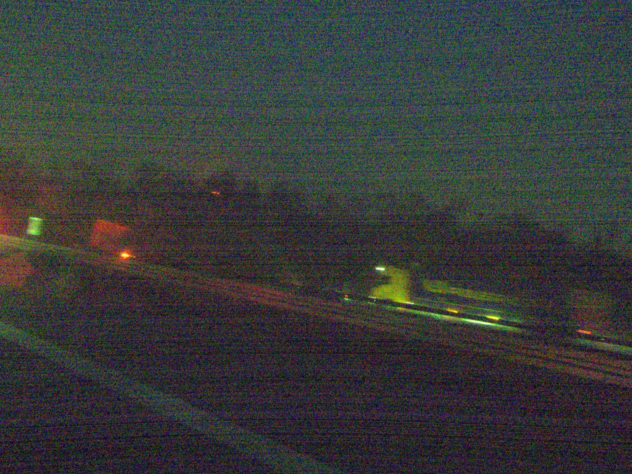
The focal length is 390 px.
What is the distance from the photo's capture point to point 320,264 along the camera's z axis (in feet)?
157

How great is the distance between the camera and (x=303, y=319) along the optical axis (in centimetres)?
774

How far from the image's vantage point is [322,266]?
47.4 metres

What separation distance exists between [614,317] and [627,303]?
1.26 meters

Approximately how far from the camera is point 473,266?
2965 cm

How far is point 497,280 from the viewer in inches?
1160

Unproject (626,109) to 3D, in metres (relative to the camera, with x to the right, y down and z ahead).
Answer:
(1.02, -0.40, 1.34)

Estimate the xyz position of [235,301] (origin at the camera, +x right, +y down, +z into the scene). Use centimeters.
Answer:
(-177, 136, 841)

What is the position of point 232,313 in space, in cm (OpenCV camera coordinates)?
(-174, 153, 802)

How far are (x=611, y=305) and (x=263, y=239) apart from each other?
32752mm

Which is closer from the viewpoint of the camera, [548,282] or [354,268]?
[548,282]

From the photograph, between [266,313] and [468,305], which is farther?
[468,305]

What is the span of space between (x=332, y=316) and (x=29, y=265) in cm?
1015

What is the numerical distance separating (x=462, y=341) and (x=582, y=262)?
50328 millimetres

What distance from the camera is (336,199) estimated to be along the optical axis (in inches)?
1831

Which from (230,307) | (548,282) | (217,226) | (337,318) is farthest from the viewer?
(217,226)

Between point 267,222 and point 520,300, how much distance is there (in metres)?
27.6

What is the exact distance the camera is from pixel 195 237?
4775cm

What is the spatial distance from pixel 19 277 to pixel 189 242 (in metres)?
39.7

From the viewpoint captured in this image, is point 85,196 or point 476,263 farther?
point 85,196

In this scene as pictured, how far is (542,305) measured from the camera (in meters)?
28.8

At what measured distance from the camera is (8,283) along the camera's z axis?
26.3ft

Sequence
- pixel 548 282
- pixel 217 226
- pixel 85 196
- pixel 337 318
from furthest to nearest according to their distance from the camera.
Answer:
pixel 85 196 > pixel 217 226 > pixel 548 282 > pixel 337 318
